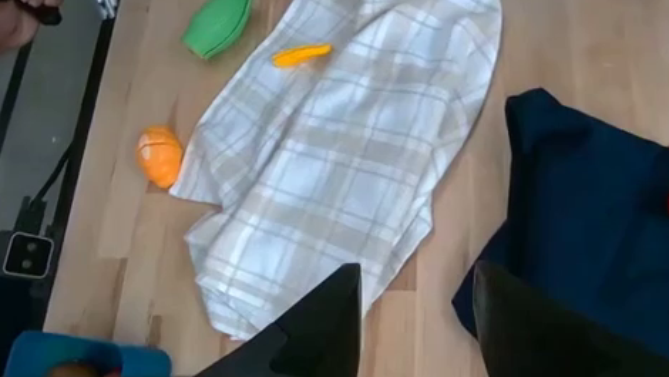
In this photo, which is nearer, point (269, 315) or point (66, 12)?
point (269, 315)

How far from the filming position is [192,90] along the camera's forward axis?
0.54 m

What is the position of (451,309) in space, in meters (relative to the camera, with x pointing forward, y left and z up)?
(0.363, -0.095, -0.098)

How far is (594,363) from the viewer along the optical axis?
57 mm

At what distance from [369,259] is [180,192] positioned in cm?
23.5

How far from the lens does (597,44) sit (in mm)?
382

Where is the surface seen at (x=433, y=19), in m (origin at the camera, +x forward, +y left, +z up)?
(0.427, -0.093, 0.158)

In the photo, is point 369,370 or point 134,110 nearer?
point 369,370

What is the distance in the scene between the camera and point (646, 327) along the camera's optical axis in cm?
29.9

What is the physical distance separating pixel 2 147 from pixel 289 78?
6.782 ft

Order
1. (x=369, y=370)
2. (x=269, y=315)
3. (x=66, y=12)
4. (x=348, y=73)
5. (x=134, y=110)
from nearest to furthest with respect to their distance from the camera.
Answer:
1. (x=369, y=370)
2. (x=269, y=315)
3. (x=348, y=73)
4. (x=134, y=110)
5. (x=66, y=12)

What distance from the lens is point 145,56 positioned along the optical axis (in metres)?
0.59

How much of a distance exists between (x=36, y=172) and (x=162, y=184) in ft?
5.72

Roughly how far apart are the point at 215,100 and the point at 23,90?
2.03 metres

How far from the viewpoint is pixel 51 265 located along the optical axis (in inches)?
20.88

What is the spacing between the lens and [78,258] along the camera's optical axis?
20.84 inches

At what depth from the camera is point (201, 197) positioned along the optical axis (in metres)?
0.49

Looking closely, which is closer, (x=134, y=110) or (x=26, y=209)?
(x=26, y=209)

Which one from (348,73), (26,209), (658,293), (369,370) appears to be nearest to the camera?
(658,293)

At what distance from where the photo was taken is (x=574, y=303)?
306mm

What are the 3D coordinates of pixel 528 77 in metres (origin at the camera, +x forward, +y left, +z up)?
(0.397, -0.173, 0.099)

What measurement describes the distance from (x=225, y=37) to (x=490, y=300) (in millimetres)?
489

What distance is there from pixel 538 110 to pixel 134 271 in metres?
0.42
